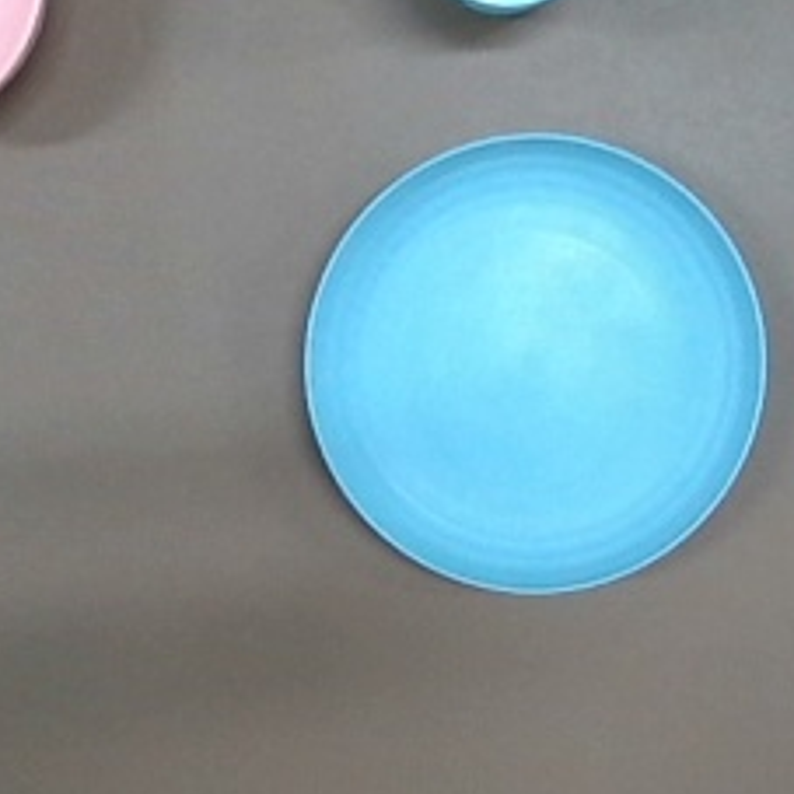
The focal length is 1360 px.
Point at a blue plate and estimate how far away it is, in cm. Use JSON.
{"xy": [533, 365], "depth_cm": 60.1}
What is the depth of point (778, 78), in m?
0.592
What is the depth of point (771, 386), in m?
0.605
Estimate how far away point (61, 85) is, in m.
0.593
